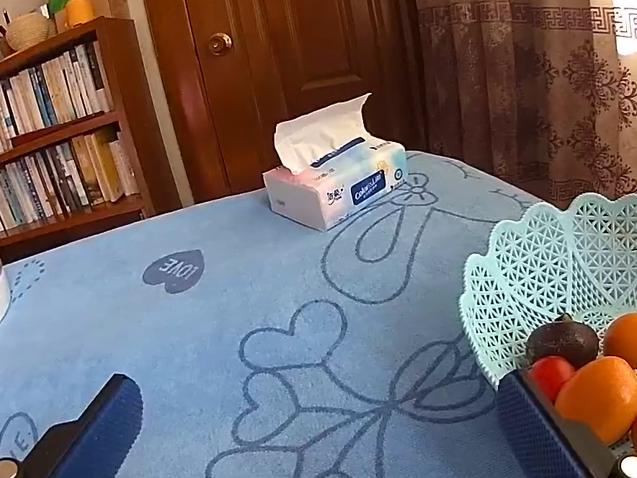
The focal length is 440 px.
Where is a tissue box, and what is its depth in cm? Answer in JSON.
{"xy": [360, 171], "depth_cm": 42.7}
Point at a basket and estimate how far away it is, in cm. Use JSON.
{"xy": [597, 259], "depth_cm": 26.6}
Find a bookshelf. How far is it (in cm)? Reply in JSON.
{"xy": [132, 110], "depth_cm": 110.7}
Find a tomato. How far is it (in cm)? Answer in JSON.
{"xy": [548, 373], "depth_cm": 18.0}
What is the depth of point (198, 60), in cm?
123.4
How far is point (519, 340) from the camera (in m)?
0.234
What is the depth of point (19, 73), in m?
1.024
